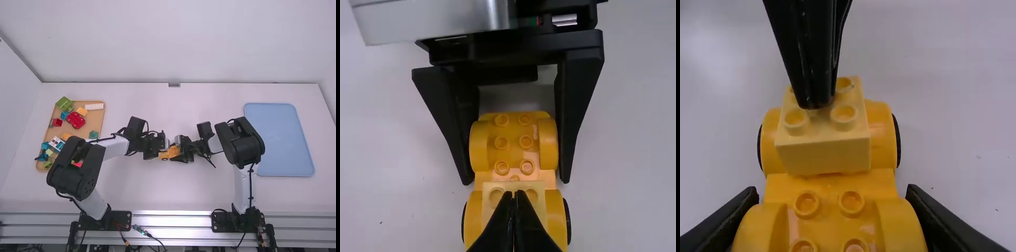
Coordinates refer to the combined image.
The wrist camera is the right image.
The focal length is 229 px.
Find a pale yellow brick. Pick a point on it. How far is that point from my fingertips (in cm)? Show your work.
Where the fingertips would meet: at (832, 198), depth ≈ 9.5 cm
Pale yellow brick: at (824, 153), depth ≈ 8.2 cm
Forward = object depth - fingertip depth = 8.2 - 9.5 = -1.3 cm
Right of the fingertips ≈ -0.3 cm
Down from the fingertips ≈ -2.1 cm
Straight-line distance = √(forward² + right² + down²) = √((-1.3)² + (-0.3)² + (-2.1)²) = 2.5 cm
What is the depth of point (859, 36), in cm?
20.7
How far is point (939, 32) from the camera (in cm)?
20.2
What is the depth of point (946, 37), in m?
0.195
